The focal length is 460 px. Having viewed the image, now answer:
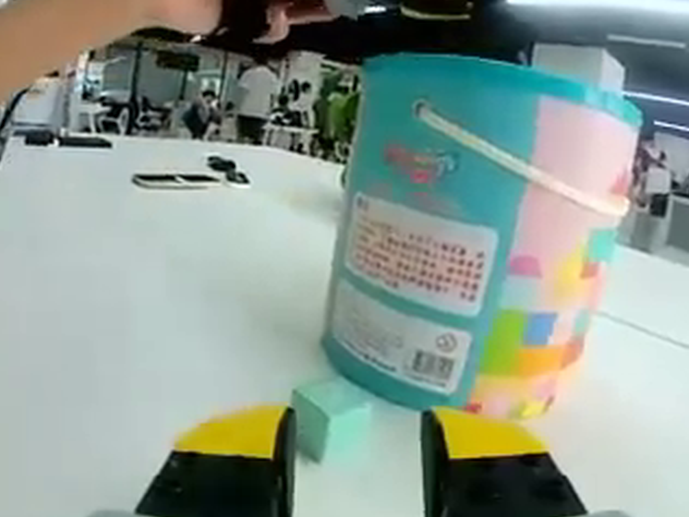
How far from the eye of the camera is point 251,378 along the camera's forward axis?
0.27 metres

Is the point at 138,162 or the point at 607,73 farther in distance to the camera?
the point at 607,73

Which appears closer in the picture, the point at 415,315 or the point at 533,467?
the point at 533,467

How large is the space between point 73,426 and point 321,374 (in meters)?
0.16

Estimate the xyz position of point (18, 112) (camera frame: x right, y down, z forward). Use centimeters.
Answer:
(-168.8, -70.0, 182.9)

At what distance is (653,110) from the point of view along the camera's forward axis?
5103mm

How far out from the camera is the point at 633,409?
281 mm

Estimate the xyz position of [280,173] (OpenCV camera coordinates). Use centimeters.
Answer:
(-17.1, -22.5, 119.3)

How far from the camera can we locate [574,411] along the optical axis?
0.910 feet

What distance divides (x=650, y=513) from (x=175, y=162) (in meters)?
1.14

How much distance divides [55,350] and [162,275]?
162 millimetres

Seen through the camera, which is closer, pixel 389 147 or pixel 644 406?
pixel 389 147

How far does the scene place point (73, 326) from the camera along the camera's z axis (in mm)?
276

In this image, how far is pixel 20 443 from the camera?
0.16 metres

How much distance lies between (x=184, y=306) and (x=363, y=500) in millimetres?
220

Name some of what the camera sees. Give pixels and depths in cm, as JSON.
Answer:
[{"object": "white table", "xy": [110, 352], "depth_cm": 26.0}, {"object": "teal bucket", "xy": [476, 256], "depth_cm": 23.4}, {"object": "pale green block", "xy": [334, 422], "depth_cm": 20.8}]

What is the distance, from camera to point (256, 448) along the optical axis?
0.298ft

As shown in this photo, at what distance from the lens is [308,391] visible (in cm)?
22.1
